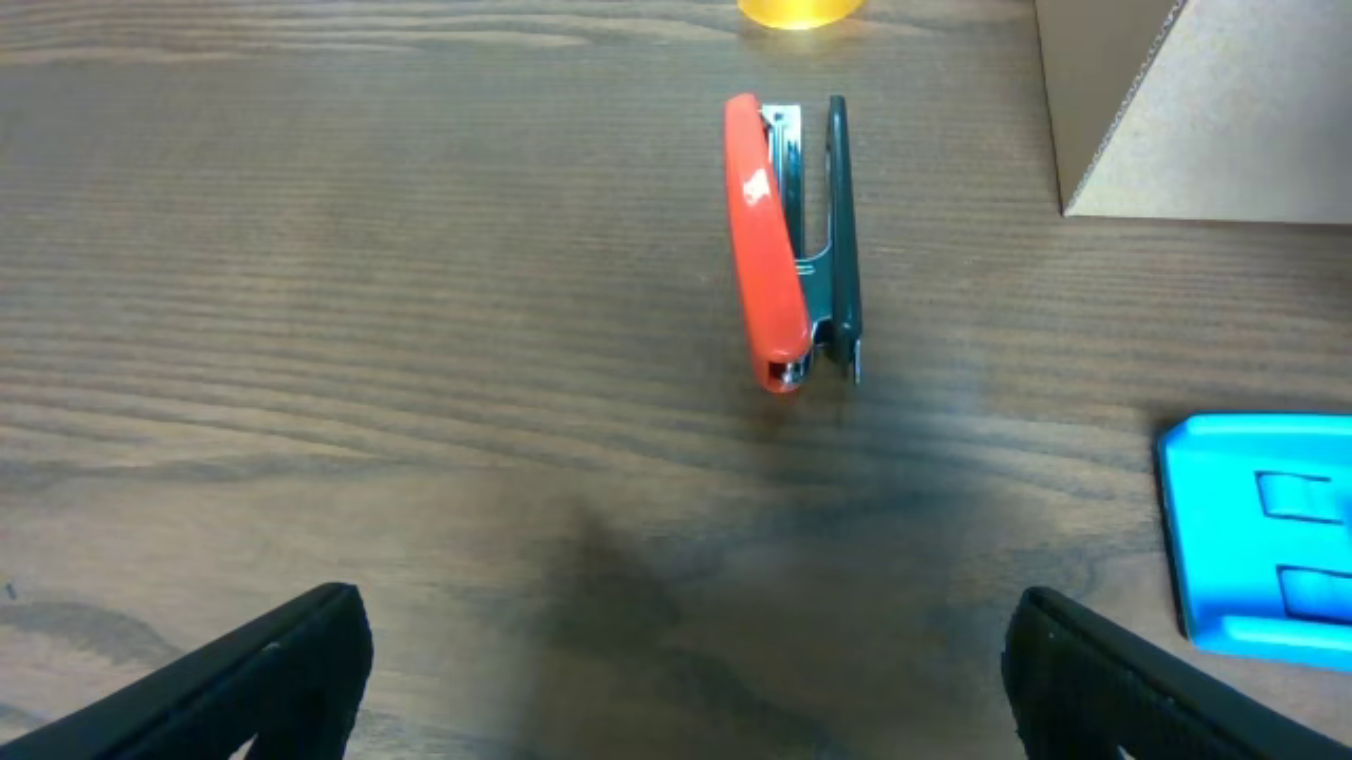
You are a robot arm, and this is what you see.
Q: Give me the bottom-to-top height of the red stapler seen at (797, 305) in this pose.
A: Its top is 25 millimetres up.
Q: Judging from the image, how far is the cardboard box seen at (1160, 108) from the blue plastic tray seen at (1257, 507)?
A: The distance is about 100 millimetres.
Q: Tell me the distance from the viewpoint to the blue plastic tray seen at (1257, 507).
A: 158 millimetres.
